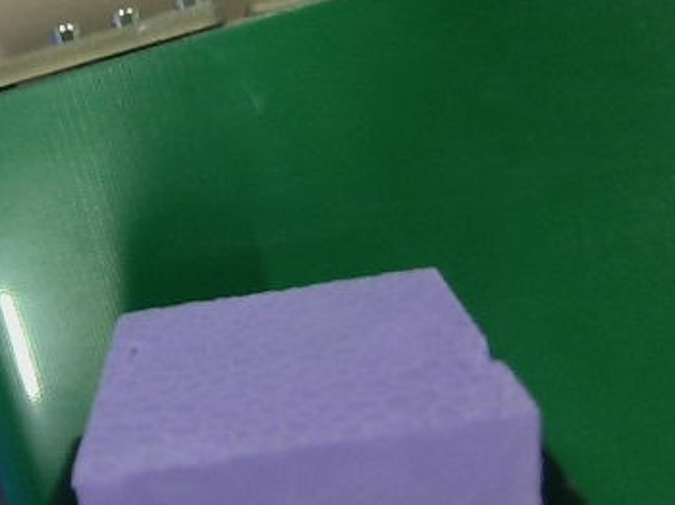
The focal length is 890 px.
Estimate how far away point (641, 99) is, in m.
0.193
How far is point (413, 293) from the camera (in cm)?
16.1
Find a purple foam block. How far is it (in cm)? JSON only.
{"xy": [307, 453], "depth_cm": 12.5}
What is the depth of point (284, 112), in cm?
19.3
